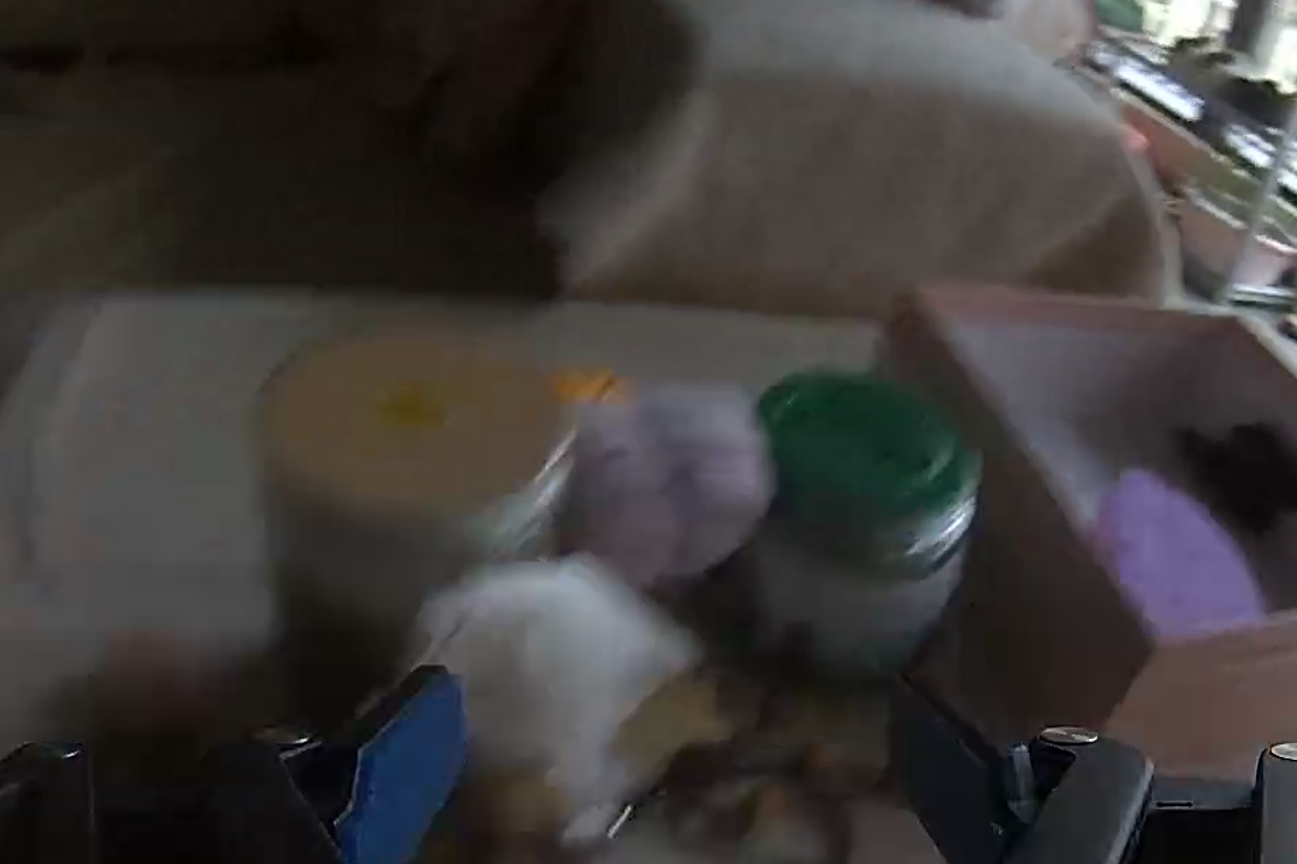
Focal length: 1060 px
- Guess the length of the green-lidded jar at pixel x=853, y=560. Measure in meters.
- 0.087 meters
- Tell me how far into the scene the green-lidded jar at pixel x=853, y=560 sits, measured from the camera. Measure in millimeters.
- 275 millimeters
